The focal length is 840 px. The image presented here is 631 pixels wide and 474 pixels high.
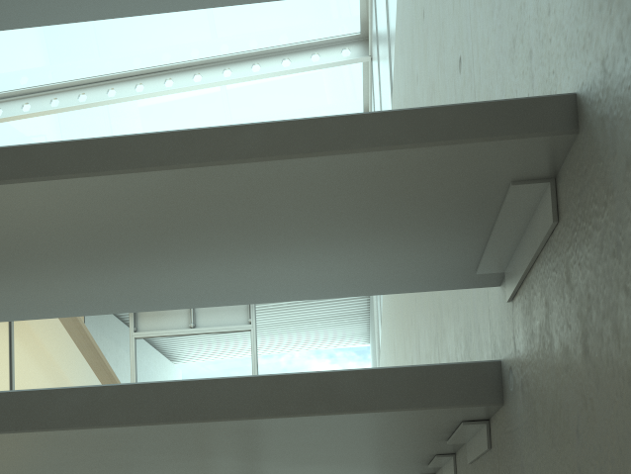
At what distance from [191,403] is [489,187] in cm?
60

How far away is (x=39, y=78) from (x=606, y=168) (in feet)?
29.4

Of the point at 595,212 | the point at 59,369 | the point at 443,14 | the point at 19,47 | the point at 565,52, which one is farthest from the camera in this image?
the point at 19,47

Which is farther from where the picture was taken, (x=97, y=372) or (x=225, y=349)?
(x=225, y=349)

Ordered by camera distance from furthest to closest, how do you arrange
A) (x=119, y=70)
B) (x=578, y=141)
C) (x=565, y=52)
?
(x=119, y=70), (x=565, y=52), (x=578, y=141)

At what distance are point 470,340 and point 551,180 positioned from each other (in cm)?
76

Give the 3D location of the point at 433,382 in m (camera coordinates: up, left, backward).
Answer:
(-0.22, -0.18, -1.28)

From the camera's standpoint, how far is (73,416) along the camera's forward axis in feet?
4.28

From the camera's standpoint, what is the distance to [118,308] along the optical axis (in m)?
1.29

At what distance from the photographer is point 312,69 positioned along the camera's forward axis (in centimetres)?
917

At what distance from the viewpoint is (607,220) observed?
74 cm

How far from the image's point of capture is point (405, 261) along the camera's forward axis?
1.16 m

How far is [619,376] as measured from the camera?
70 cm

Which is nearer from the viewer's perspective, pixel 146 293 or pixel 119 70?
pixel 146 293

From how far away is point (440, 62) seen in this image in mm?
2094

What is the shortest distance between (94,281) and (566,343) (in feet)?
2.08

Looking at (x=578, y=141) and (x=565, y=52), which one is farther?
(x=565, y=52)

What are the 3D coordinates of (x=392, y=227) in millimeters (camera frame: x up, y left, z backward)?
(9, -90, -1041)

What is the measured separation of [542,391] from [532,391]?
6cm

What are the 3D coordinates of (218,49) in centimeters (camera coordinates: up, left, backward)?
(176, 97, -903)

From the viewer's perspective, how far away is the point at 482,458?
4.95 ft

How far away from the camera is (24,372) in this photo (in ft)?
10.6

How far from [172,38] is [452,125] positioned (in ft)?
26.9
